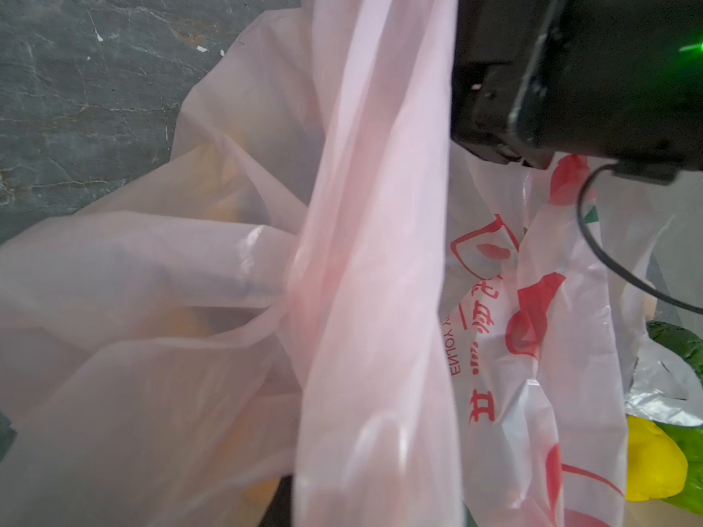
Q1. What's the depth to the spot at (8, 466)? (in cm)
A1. Around 10.1 cm.

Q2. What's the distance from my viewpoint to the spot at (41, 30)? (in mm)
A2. Depth: 140 mm.

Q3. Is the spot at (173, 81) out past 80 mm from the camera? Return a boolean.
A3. true

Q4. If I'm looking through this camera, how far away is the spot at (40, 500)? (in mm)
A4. Close to 105 mm.

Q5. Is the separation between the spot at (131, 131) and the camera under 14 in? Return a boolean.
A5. true

